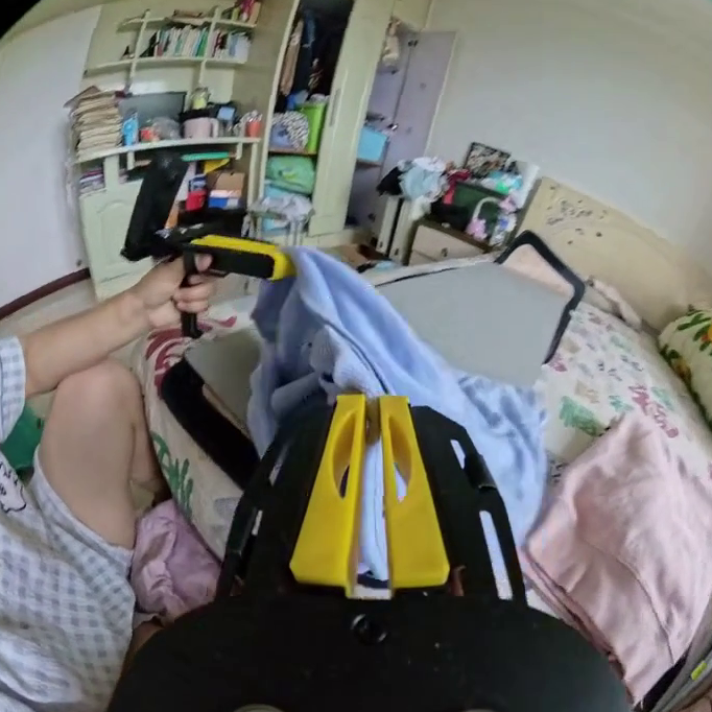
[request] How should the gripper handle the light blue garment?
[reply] Pinch the fabric firmly by an edge and lift it slowly so that it doesn't bunch up or snag.
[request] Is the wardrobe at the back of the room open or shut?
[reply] The wardrobe is open, with things visible inside.
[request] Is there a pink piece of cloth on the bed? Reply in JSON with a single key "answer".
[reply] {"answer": "yes"}
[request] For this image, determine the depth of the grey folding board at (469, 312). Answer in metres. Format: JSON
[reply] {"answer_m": 0.75}
